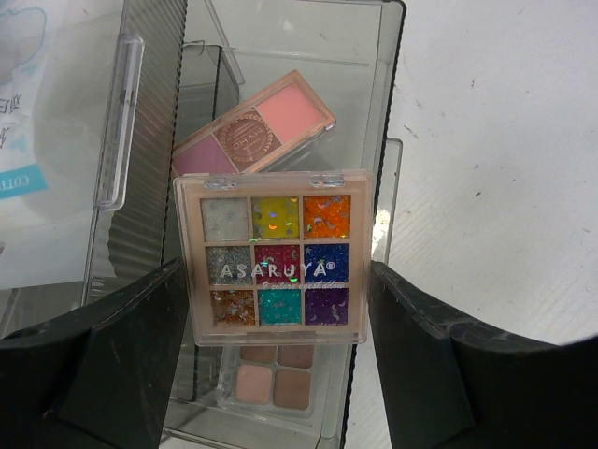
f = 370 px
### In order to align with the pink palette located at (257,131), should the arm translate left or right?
For the pink palette located at (257,131), it's left.

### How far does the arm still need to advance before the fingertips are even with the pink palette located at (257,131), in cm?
11.2 cm in the pointing direction.

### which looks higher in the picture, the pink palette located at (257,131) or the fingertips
The pink palette located at (257,131) is higher in the picture.

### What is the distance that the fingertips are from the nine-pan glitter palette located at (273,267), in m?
Roughly 0.005 m.

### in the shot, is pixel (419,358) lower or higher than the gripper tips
Pixel (419,358) is lower in the shot.

